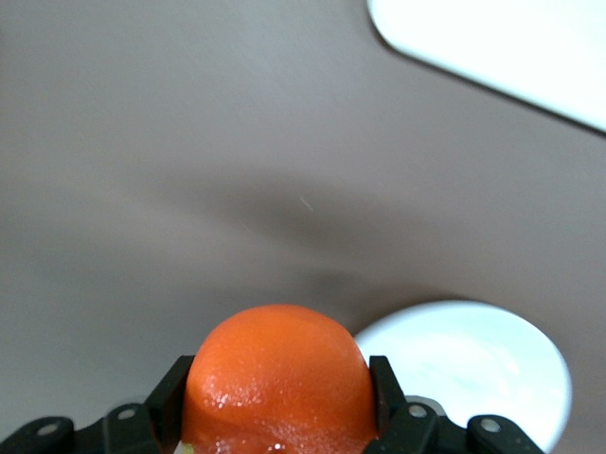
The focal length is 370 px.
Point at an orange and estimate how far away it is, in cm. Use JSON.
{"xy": [278, 378], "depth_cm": 12.0}
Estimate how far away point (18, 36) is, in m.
0.251
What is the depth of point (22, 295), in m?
0.307
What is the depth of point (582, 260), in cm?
32.2
